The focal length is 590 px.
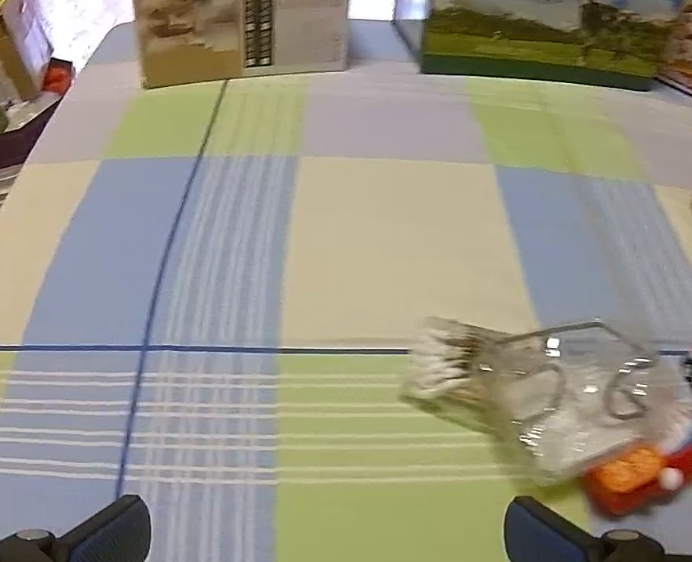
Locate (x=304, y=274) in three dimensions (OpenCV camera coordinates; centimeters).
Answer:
(-2.4, -0.4, 33.5)

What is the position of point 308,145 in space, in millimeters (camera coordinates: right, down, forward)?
(-27, -100, 424)

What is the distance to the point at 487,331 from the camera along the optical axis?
0.284 meters

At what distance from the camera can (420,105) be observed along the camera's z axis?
18.78 inches

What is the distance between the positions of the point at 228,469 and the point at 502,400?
12.7 centimetres

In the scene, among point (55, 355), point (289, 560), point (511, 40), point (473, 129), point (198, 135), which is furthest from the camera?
point (511, 40)

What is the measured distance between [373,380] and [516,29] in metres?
0.382

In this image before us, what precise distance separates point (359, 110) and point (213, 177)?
141 mm

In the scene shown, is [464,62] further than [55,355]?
Yes

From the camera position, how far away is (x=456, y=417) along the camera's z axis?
0.906 ft

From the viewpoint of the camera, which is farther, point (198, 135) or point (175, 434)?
point (198, 135)

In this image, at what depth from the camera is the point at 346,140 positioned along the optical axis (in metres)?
0.431

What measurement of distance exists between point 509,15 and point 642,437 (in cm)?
40.1

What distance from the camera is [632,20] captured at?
497mm

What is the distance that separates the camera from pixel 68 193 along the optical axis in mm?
374

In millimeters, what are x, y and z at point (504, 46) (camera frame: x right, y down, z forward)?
(147, -224, 508)

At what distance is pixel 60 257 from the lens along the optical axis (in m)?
0.333

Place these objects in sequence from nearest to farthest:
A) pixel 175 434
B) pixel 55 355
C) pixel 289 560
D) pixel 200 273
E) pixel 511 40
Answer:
pixel 289 560 → pixel 175 434 → pixel 55 355 → pixel 200 273 → pixel 511 40

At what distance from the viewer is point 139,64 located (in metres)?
0.456

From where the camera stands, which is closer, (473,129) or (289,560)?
(289,560)

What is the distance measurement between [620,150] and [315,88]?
0.882ft

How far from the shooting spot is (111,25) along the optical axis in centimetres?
129.4

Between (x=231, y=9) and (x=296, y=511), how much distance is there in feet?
1.272
